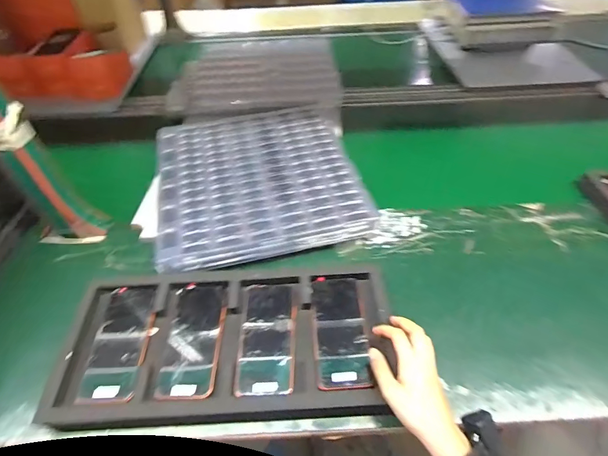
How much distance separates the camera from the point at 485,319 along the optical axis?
582 mm

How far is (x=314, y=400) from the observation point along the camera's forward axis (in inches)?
19.47

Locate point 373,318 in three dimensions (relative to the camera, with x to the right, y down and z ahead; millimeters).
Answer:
(108, 139, 560)

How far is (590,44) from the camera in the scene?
4.766ft

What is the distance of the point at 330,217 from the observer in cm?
65.2

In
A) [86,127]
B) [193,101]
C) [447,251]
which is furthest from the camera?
[86,127]

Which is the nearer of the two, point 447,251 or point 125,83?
point 447,251

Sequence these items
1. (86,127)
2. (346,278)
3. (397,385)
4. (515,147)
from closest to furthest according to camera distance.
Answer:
1. (397,385)
2. (346,278)
3. (515,147)
4. (86,127)

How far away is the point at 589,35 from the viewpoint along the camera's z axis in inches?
57.07

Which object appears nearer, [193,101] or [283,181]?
[283,181]

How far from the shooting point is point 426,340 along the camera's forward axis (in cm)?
48.9

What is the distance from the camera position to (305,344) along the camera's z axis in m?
0.537

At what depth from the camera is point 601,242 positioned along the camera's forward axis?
66.2 cm

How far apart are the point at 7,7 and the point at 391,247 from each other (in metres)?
1.278

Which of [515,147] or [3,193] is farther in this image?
[515,147]

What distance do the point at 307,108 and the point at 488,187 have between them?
1.543ft

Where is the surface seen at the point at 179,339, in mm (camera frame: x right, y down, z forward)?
(-189, 169, 552)

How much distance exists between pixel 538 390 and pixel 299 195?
0.482m

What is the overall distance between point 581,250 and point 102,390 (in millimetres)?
811

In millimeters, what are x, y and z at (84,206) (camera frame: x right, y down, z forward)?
(-417, -40, 692)

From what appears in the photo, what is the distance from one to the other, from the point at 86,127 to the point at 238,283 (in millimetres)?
813

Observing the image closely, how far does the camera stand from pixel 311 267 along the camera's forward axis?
2.048ft

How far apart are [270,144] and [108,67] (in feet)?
2.145
